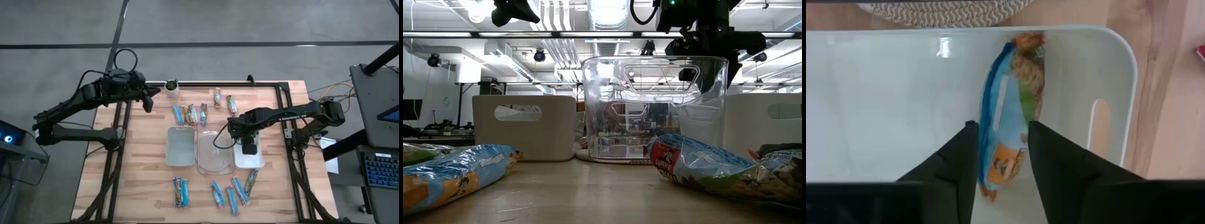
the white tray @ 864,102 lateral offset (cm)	10.6 to the left
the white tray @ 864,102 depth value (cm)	18.4
